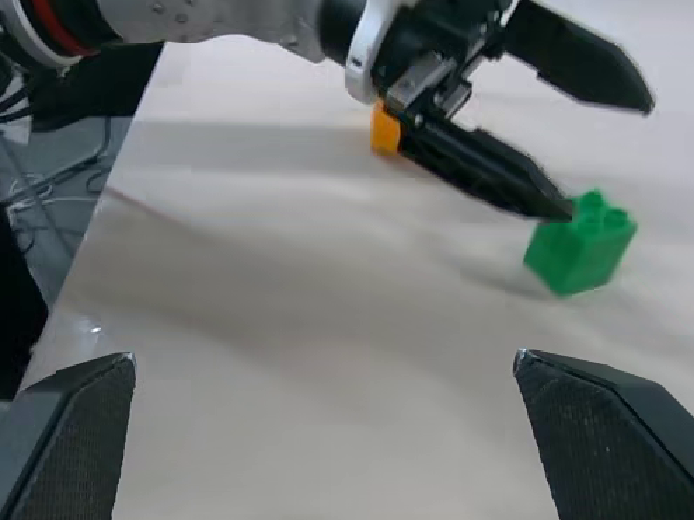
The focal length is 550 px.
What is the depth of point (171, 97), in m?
0.426
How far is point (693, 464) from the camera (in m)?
0.064
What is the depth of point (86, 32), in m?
0.272
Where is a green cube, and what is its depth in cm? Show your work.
Pixel: (578, 255)
Opposite edges: (546, 281), (619, 208)
Apparent span = √((619 - 546)² + (281 - 208)²) = 103 px
Real span ≈ 4.8 cm
Depth = focal length × real span / apparent span = 550 × 4.8 / 103 = 25.6 cm
